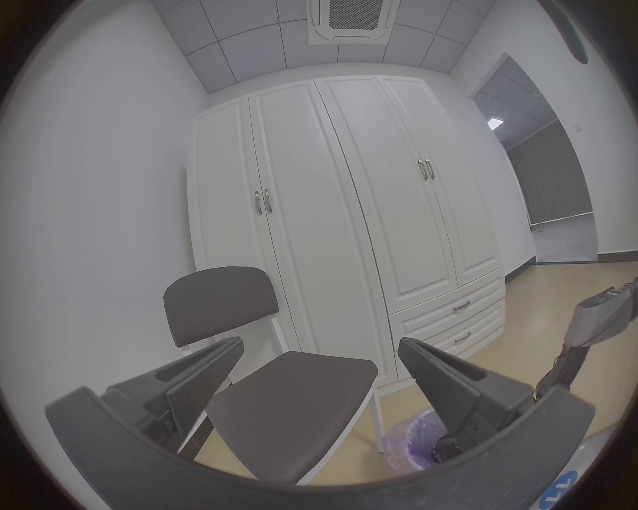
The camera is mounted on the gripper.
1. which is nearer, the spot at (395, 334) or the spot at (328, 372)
the spot at (328, 372)
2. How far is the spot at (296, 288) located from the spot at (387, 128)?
90.7 cm
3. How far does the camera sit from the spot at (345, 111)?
73.5 cm
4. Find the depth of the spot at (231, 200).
71.6 cm
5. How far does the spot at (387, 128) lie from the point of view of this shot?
73.1 cm
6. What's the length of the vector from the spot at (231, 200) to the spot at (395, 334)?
95.6 cm
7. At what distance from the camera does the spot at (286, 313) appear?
69.5 cm
